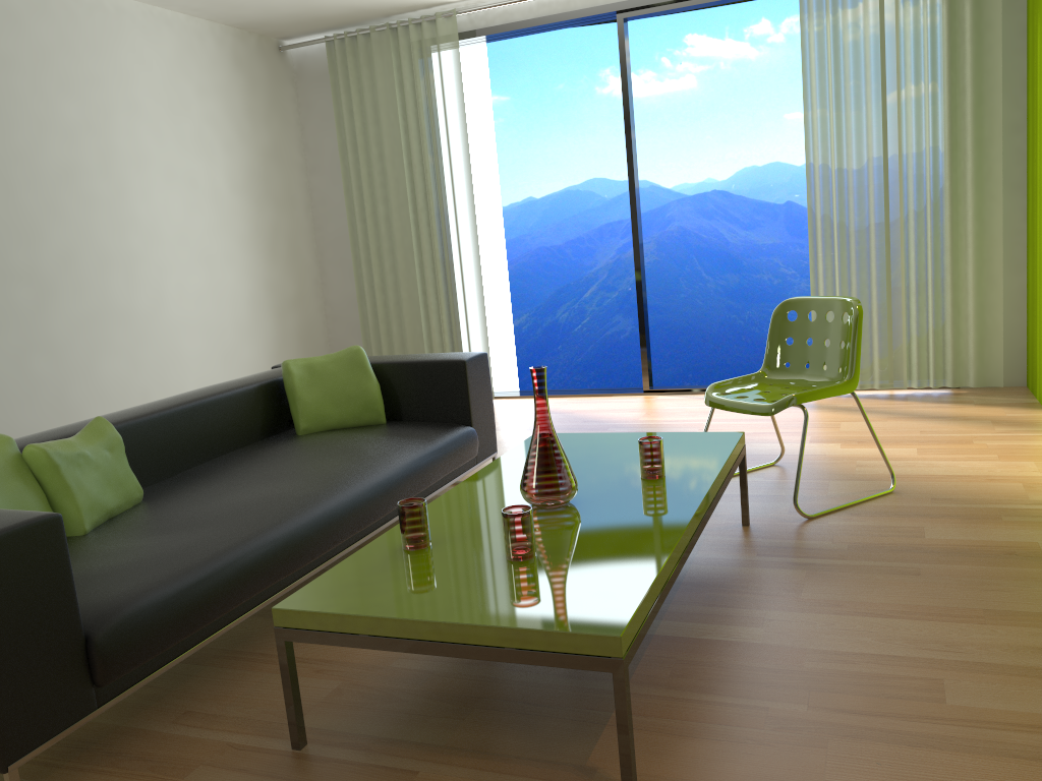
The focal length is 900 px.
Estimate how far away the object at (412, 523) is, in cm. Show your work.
Opposite edges: (411, 497), (417, 550)
Actual size: about 13.7 cm
Size in pixels = sqrt((417 - 411)^2 + (550 - 497)^2) = 53 px
Distance = focal length * actual size / size in pixels = 900 * 13.7 / 53 = 232.6 cm
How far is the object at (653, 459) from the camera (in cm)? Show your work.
Opposite edges: (649, 433), (652, 480)
Actual size: about 14.5 cm
Size in pixels = sqrt((652 - 649)^2 + (480 - 433)^2) = 47 px
Distance = focal length * actual size / size in pixels = 900 * 14.5 / 47 = 277.7 cm
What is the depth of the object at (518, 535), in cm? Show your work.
Opposite edges: (516, 505), (523, 560)
Actual size: about 13.5 cm
Size in pixels = sqrt((523 - 516)^2 + (560 - 505)^2) = 55 px
Distance = focal length * actual size / size in pixels = 900 * 13.5 / 55 = 220.9 cm
